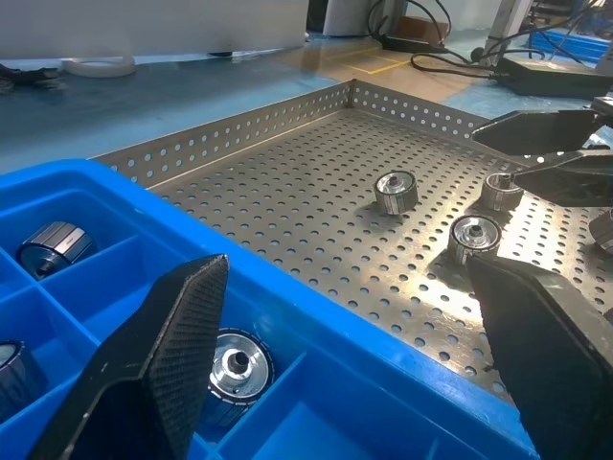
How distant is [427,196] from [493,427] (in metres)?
0.260

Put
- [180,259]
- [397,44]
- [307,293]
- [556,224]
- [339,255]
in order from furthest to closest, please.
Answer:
1. [397,44]
2. [556,224]
3. [339,255]
4. [180,259]
5. [307,293]

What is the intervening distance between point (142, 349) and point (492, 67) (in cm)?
100.6

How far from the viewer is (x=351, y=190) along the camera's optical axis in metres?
0.349

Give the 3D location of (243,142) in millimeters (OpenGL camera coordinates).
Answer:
(-68, 95, -395)

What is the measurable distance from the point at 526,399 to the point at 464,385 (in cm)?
5.7

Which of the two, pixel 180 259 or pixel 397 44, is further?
pixel 397 44

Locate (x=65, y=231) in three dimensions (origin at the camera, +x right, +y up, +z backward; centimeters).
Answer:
(-13.1, 0.0, -19.9)

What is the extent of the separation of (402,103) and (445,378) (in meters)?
0.445

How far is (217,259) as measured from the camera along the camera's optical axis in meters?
0.100

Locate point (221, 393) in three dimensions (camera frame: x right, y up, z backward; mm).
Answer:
(-34, -63, -145)

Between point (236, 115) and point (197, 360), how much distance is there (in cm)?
33.0

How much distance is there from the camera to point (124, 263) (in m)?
0.195

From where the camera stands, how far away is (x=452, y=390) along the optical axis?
127 millimetres

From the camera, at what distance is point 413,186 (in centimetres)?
31.6

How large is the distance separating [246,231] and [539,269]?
0.224 metres

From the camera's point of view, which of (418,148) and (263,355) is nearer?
(263,355)

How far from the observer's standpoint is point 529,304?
75mm

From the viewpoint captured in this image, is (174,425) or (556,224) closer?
(174,425)

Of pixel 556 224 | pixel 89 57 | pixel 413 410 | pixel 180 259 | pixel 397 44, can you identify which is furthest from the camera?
pixel 397 44

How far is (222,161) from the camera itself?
373 millimetres

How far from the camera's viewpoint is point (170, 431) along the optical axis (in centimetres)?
6.3

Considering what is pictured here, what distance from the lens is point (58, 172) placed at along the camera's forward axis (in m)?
0.208
